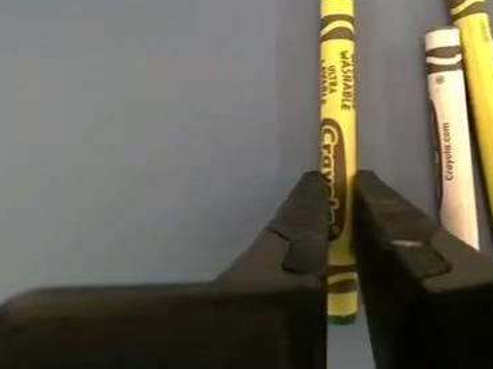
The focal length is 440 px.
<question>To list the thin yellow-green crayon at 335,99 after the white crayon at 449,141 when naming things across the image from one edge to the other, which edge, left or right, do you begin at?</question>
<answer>right</answer>
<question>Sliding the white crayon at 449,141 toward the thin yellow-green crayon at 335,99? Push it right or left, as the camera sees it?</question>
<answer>left</answer>
